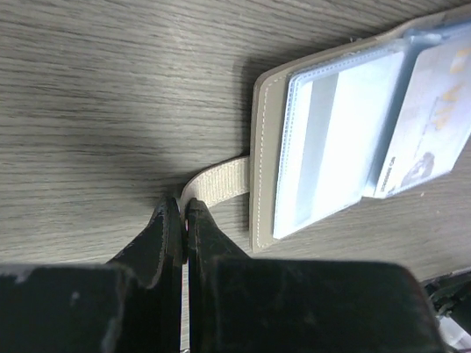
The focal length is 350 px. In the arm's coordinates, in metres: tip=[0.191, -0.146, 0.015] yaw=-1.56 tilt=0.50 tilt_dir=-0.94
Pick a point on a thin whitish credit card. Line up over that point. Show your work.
Thin whitish credit card: pixel (432, 127)
Going straight down, the gripper lands at: (178, 199)
Gap right in the image ≈ 0.133 m
Gap up in the image ≈ 0.017 m
Image right, in the arm's axes = (cos(yaw), sin(yaw)) = (cos(-1.56), sin(-1.56)) = (0.011, -1.000)
Image up, in the arm's axes = (-sin(yaw), cos(yaw)) = (1.000, 0.011)
Move = gap right × image right + gap up × image up = 0.133 × (0.011, -1.000) + 0.017 × (1.000, 0.011) = (0.018, -0.133) m
New position = tip + move = (0.191, -0.146) + (0.018, -0.133) = (0.209, -0.279) m
Length of the move = √(0.018² + (-0.133)²) = 0.134 m
Lined up already (within 0.02 m)? 0.134 ≥ 0.02, so no
